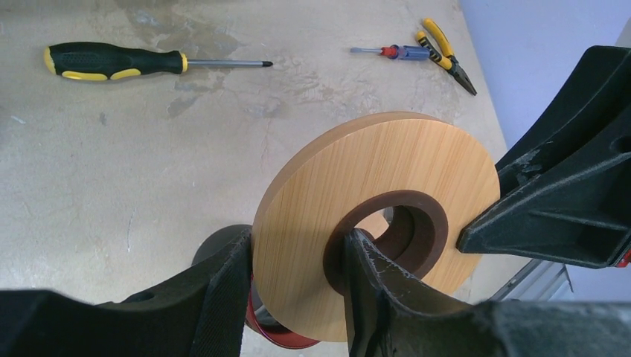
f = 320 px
Question: Depth estimate for the spot at (x=226, y=18), please. Give it in centimetres. Roughly is fine.
Answer: 35

Question: Find the depth of the spot at (x=134, y=81). Give it in centimetres. Roughly is fine.
Answer: 29

Question: Depth to the spot at (x=405, y=59), please. Give it in centimetres. Roughly is fine.
Answer: 50

Question: What's the z-distance of the spot at (x=316, y=130) from the camera (centimetres)? Roughly is fine.
Answer: 39

Question: From where this photo was taken, how far away is the spot at (x=148, y=137) (centimetres)? Roughly is fine.
Answer: 29

Question: In terms of depth, which comes first from the camera: the spot at (x=303, y=172) or the spot at (x=402, y=31)?
Answer: spot at (x=303, y=172)

Question: How much is the distance from the spot at (x=226, y=18) to the spot at (x=134, y=81) (centimetres)? Roughly is fine.
Answer: 13

